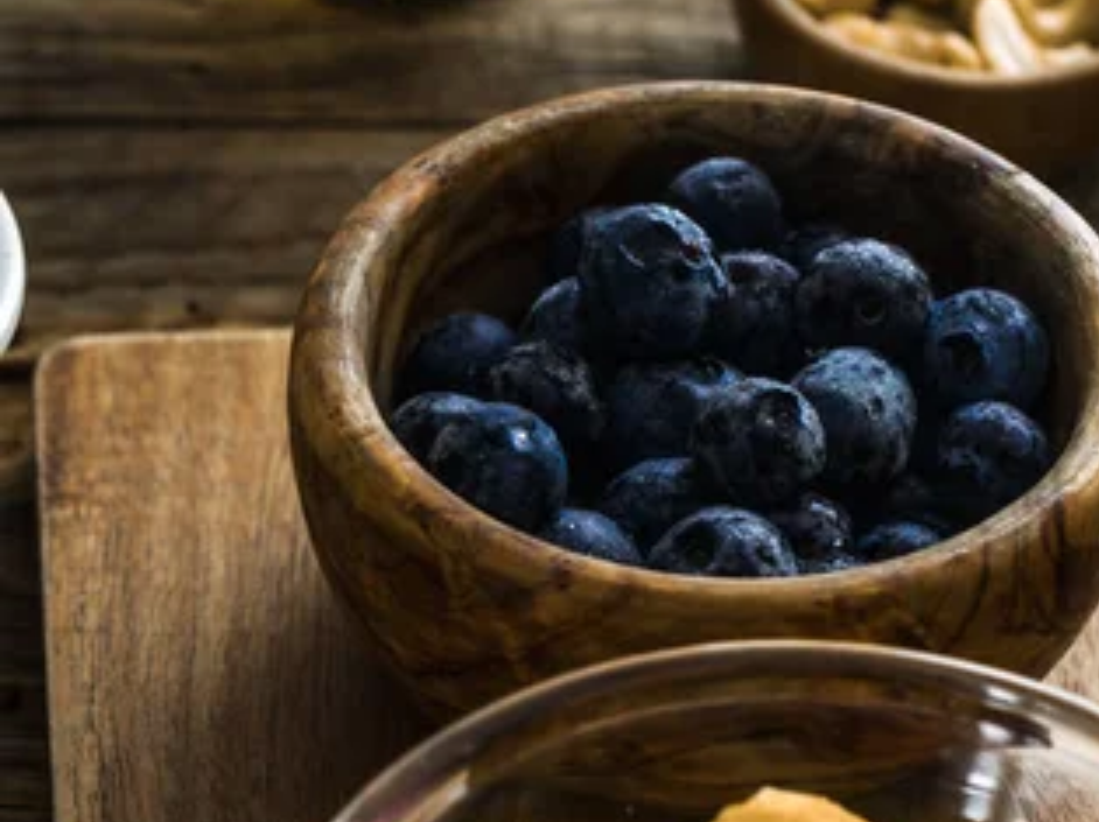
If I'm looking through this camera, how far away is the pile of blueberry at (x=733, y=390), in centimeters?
50
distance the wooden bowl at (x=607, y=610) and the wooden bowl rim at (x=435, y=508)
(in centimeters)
2
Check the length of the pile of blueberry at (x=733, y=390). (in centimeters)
8
